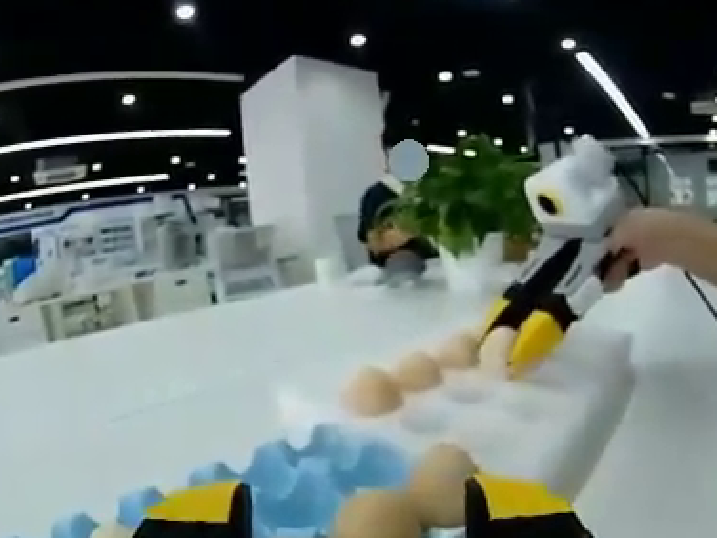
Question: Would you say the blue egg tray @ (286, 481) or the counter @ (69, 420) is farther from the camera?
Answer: The counter, by depth.

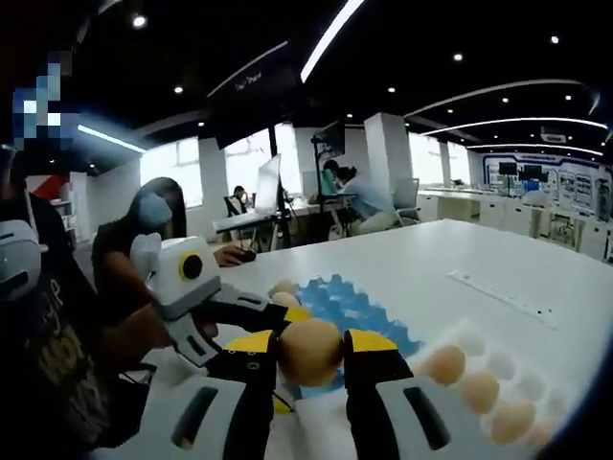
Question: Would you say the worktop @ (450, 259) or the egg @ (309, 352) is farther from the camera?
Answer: The worktop, by depth.

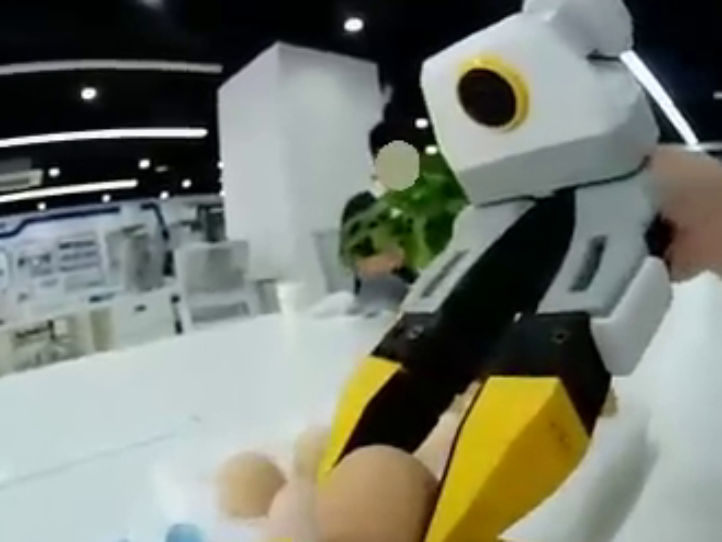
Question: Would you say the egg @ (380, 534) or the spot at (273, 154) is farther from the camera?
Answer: The spot at (273, 154), by depth.

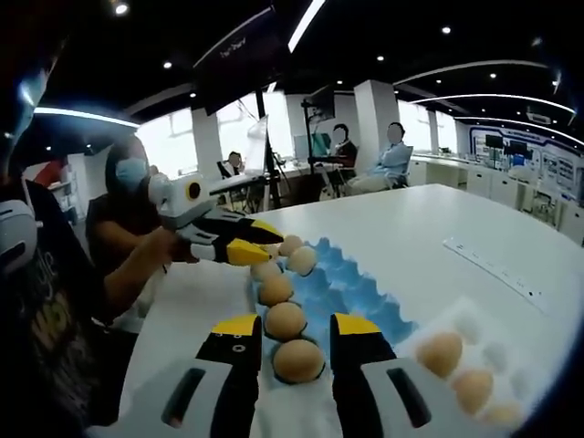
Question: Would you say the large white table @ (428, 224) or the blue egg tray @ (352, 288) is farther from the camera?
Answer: The large white table, by depth.

